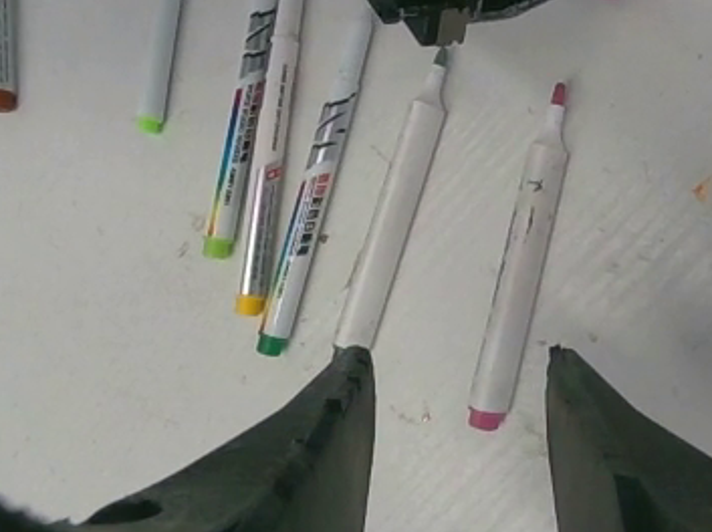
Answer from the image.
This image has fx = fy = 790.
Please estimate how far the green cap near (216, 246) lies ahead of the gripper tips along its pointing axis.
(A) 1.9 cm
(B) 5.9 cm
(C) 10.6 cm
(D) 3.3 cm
C
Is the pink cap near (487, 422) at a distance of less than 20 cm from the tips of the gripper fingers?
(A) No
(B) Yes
B
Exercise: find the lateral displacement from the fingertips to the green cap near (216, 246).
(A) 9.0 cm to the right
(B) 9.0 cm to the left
B
